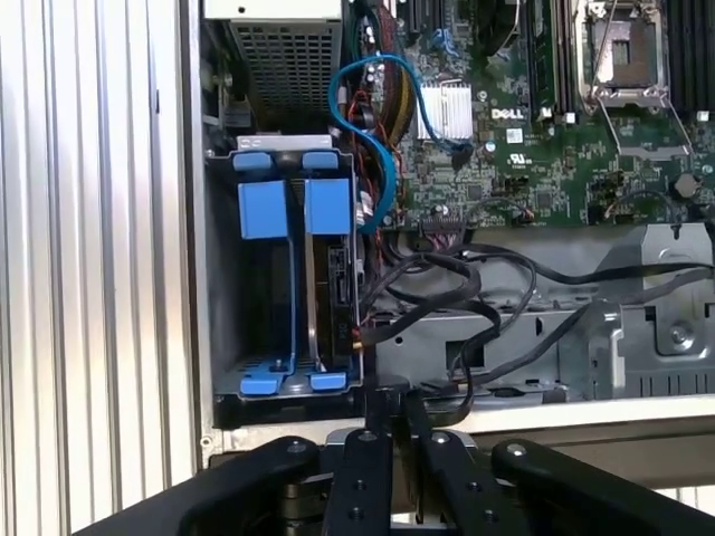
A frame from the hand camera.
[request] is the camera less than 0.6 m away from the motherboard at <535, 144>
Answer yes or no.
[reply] yes
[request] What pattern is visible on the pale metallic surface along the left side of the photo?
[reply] Vertical ridges
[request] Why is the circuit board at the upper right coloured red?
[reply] The circuit board at the upper right is green, not red.
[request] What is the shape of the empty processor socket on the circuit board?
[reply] The processor socket is roughly rectangular.
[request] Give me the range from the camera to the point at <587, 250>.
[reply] about 0.378 m
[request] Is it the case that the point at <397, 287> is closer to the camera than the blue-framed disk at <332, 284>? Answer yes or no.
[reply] no
